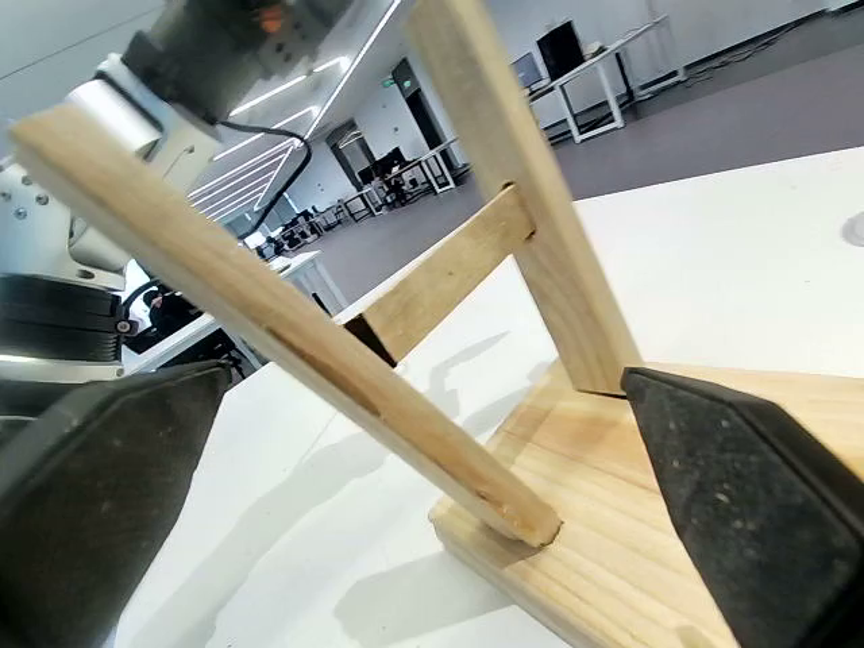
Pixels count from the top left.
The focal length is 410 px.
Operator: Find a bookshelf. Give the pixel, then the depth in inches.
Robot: Not visible.
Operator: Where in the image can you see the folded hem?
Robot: No folded hem in view.
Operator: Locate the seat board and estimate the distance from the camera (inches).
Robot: [635, 542], 5.9 in
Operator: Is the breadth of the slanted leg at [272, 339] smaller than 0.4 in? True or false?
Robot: False.
